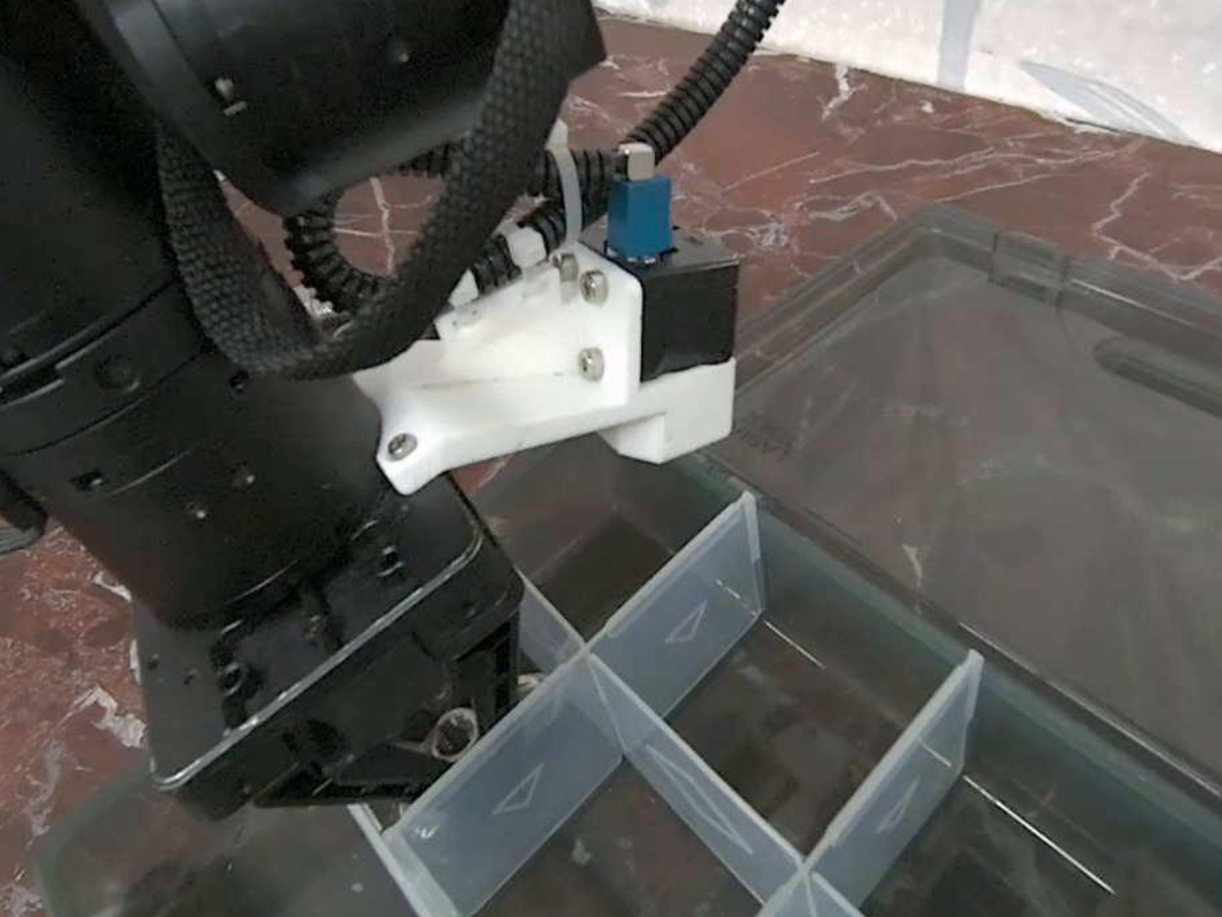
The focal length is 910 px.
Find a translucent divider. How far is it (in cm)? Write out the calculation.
Location: (698, 605)
Endpoints: (623, 680), (757, 549)
Size in pixels = sqrt((757 - 623)^2 + (680 - 549)^2) = 187 px
Actual size: about 5.4 cm
Distance = focal length * actual size / size in pixels = 910 * 5.4 / 187 = 26.3 cm
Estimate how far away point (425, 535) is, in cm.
16.8
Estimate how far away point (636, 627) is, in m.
0.247
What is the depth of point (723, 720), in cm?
27.4
